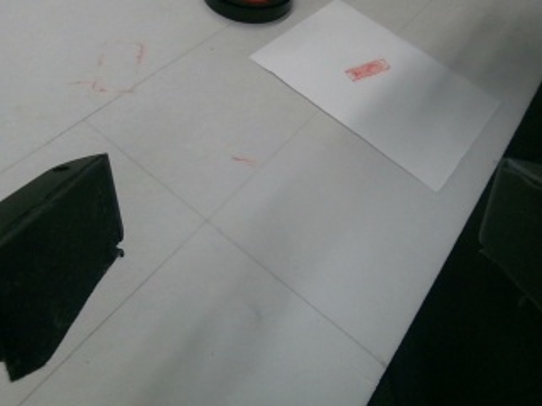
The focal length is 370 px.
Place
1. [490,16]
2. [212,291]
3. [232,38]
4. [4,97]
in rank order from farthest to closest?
1. [490,16]
2. [232,38]
3. [4,97]
4. [212,291]

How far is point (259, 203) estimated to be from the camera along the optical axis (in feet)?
0.633

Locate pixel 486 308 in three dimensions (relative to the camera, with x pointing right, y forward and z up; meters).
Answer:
(0.117, 0.196, -0.057)

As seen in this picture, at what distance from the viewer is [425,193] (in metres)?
0.212

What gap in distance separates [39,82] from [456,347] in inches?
10.71

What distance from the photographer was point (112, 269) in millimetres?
166

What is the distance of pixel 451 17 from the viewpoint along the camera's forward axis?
0.986 ft

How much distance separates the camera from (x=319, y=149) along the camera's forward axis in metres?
0.216

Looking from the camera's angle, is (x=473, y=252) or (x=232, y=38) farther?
(x=232, y=38)

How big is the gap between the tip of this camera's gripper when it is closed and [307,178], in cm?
9.9

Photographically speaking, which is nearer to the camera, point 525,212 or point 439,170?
point 525,212

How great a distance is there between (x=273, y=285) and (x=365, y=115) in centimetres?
12.6

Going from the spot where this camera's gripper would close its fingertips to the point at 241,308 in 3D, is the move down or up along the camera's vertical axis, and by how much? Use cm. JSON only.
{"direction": "down", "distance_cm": 5.2}

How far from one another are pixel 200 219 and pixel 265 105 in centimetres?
8.6

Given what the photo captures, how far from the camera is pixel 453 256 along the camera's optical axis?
0.206 meters

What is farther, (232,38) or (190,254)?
(232,38)

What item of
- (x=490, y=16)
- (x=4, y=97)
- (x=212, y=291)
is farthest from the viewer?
(x=490, y=16)

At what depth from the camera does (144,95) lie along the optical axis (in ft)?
0.711

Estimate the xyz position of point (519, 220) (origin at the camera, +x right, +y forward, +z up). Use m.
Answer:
(0.046, 0.068, -0.003)

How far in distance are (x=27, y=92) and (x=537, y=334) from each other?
11.97 inches

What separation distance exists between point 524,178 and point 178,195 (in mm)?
154

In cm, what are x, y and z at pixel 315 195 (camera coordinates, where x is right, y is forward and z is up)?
(2.4, 20.1, 0.4)

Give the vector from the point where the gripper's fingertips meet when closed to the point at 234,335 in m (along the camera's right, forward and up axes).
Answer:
(-0.022, 0.052, -0.062)

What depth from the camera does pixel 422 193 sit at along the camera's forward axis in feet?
0.693

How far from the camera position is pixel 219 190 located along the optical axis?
0.635 feet

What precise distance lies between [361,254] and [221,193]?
0.079 meters

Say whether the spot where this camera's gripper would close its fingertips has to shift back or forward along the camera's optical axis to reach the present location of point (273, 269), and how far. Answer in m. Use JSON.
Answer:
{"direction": "forward", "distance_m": 0.069}
